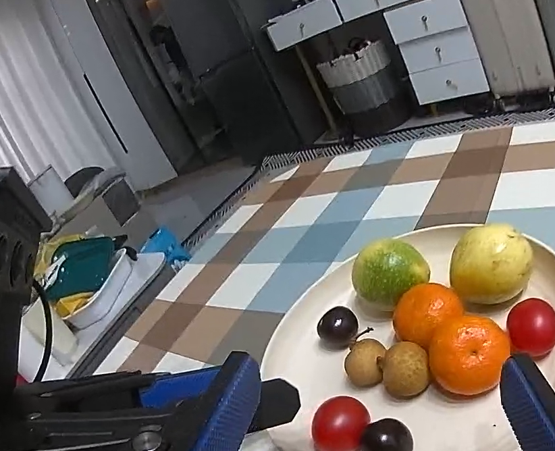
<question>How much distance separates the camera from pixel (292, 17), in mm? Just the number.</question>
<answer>2202</answer>
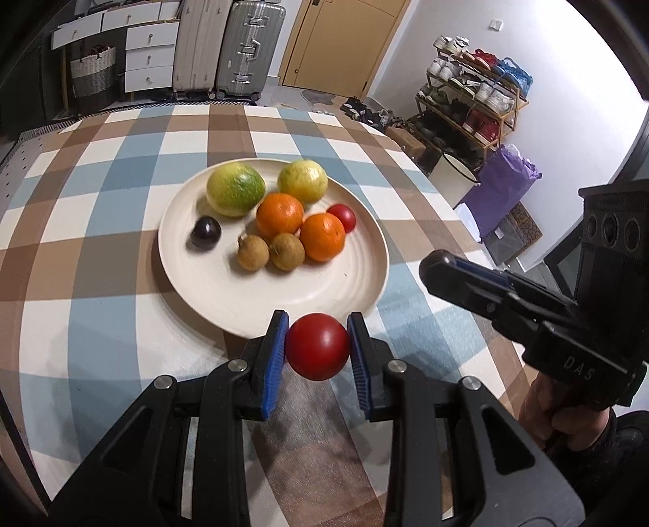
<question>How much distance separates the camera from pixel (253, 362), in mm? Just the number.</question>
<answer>82</answer>
